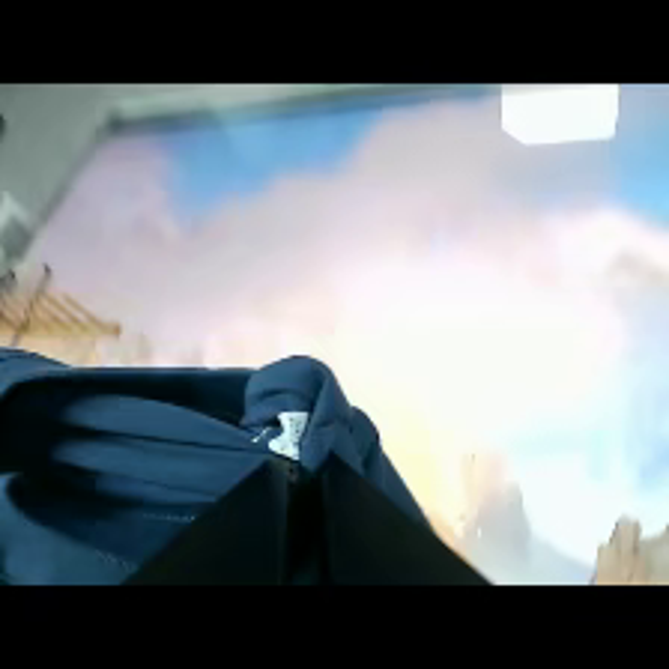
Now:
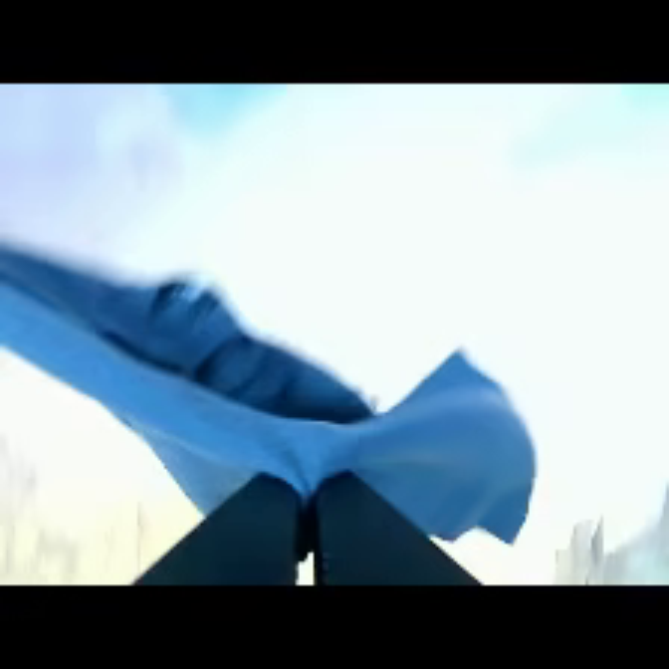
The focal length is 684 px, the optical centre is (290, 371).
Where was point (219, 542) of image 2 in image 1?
on the gripper
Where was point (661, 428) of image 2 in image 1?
out of view
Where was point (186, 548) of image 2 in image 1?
on the gripper
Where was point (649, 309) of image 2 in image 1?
out of view
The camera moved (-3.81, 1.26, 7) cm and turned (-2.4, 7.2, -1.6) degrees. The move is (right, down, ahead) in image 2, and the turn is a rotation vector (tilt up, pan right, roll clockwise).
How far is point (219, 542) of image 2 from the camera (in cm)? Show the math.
Same point in image 1: it moves with the camera, so can't triangulate
Estimated depth ≈ 11.2 cm
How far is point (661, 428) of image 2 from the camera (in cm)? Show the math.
Same point in image 1: out of view, so can't triangulate
Estimated depth ≈ 53.4 cm
